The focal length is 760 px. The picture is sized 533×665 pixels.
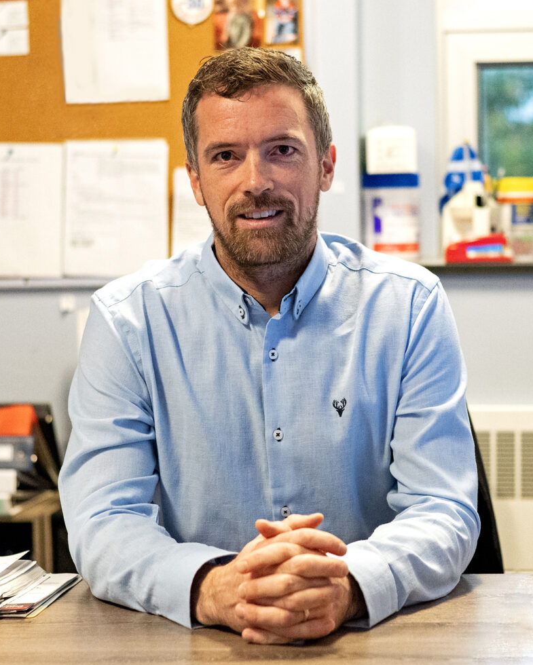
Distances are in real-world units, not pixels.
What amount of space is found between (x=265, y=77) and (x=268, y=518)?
28.0 inches

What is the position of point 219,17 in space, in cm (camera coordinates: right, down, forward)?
(-14, -95, 228)

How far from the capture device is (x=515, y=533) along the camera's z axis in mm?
2242

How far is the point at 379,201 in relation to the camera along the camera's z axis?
231 centimetres

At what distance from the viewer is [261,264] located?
1265 mm

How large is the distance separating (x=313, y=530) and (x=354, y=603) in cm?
9

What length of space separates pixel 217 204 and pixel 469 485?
0.60 m

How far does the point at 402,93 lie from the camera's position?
235 cm

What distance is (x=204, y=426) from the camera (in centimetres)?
120

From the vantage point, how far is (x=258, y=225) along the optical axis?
4.06ft

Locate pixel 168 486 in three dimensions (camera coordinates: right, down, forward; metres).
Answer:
(-0.16, 0.25, 1.21)

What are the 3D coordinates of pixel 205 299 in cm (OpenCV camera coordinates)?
(-10, -6, 127)

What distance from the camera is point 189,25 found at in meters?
2.30

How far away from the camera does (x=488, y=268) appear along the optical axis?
7.35 feet

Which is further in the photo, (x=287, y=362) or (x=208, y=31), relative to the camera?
(x=208, y=31)

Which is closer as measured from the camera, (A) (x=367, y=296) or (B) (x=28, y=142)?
(A) (x=367, y=296)

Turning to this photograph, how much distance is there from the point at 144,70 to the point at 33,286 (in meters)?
0.76

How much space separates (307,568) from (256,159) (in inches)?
26.1

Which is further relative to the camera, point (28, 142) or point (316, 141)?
point (28, 142)

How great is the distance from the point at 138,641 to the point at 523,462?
5.53ft

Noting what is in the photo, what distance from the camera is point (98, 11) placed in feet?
7.70
